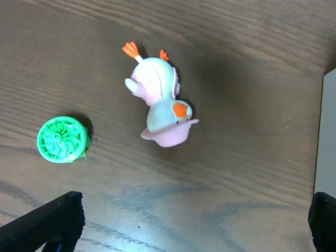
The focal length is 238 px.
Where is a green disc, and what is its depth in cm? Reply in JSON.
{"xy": [63, 139], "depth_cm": 25.8}
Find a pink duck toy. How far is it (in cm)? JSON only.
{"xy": [160, 109], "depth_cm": 25.4}
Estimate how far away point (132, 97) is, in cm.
30.5
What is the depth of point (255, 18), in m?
0.350
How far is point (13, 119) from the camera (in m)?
0.284
